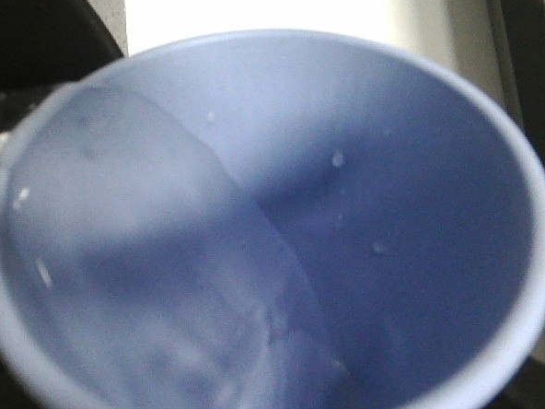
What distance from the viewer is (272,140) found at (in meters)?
0.12

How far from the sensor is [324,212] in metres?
0.12

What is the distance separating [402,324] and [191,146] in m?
0.07

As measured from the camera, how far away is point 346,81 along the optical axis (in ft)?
0.38

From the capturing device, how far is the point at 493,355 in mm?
67

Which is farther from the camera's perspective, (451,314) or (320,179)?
(320,179)

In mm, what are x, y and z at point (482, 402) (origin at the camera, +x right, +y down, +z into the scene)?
(29, 27, 63)

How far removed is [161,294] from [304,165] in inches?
1.97

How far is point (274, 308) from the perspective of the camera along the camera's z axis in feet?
0.41

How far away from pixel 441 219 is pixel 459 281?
0.046ft

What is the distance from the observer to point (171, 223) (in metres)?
0.11

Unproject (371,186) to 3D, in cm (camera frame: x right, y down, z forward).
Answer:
(2.5, -0.5, 11.5)

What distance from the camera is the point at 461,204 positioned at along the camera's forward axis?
9.5cm

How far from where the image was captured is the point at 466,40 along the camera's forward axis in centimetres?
33.5

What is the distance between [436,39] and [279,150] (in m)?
0.27

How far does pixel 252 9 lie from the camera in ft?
1.31

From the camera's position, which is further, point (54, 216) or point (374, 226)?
point (374, 226)

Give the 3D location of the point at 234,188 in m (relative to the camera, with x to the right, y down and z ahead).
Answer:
(-0.010, -0.004, 0.122)

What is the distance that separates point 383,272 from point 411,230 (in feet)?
0.04

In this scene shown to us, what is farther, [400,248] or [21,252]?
[400,248]

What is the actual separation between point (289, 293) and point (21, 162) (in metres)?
0.07
